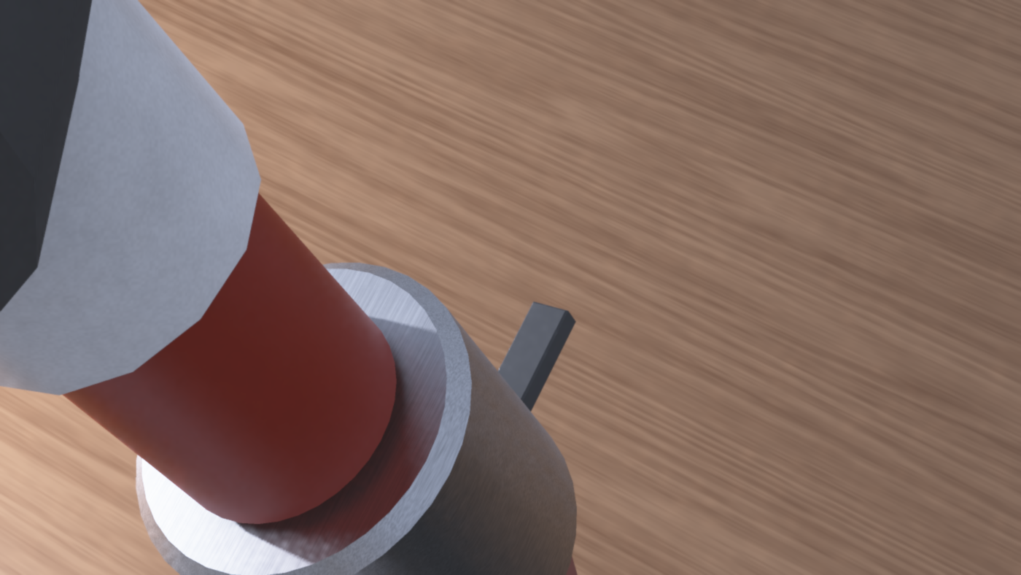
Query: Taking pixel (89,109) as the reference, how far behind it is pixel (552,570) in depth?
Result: 120 mm.
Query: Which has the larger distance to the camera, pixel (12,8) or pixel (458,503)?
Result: Pixel (458,503).
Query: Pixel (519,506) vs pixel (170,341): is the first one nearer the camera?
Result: No.
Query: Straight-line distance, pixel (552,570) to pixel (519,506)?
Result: 23 mm.
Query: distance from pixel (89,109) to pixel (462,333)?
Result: 112 mm.
